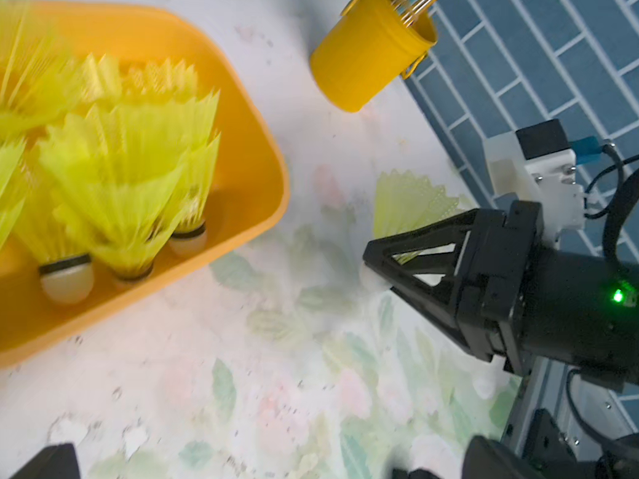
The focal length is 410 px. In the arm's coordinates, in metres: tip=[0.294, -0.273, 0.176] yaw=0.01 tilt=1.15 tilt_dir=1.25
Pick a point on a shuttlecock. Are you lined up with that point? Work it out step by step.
Shuttlecock: pixel (6, 69)
Going straight down, the gripper lands at: (78, 477)
Offset right in the picture ~ -0.090 m
Offset up in the picture ~ 0.164 m
Picture right, in the arm's axes = (cos(yaw), sin(yaw)) = (cos(0.01), sin(0.01)) = (1.000, 0.010)
Picture up, in the arm's axes = (-sin(yaw), cos(yaw)) = (-0.010, 1.000)
Move = offset right * picture right + offset up * picture up = -0.090 * (1.000, 0.010) + 0.164 * (-0.010, 1.000) = (-0.092, 0.163) m
New position = tip + move = (0.294, -0.273) + (-0.092, 0.163) = (0.202, -0.110) m
Distance to move = sqrt((-0.092)**2 + 0.163**2) = 0.187 m
Lined up (within 0.02 m)? 0.187 >= 0.02, so no
